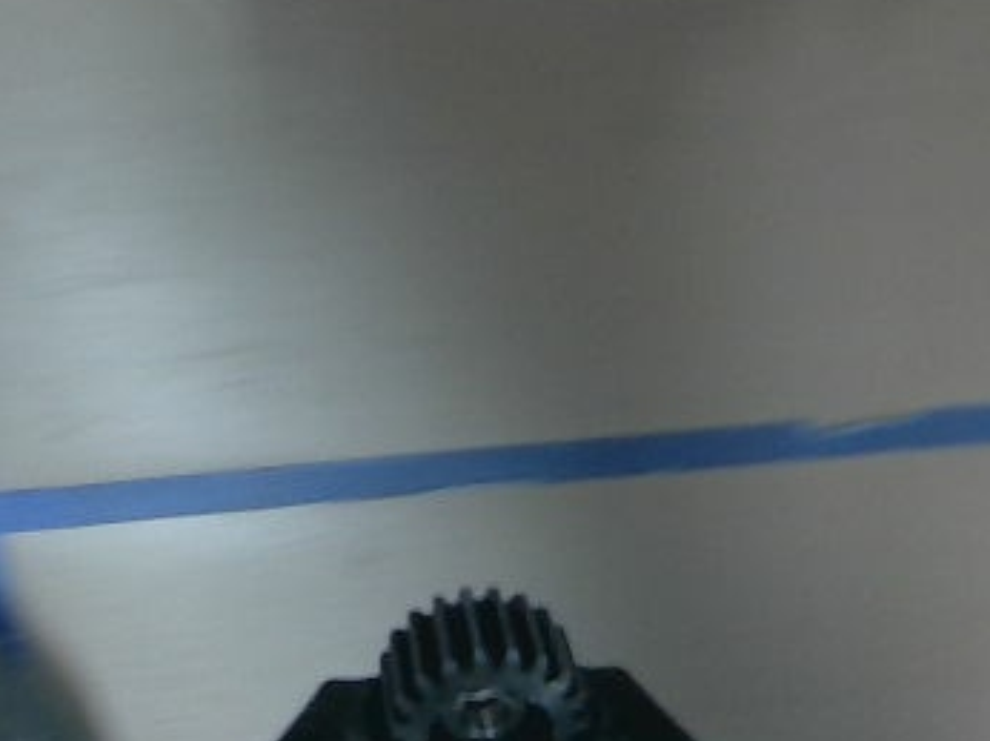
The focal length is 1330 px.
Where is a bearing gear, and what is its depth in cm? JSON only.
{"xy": [484, 696], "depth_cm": 13.9}
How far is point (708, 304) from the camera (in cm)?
26.6
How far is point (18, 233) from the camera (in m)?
0.255
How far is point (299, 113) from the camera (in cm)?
24.8
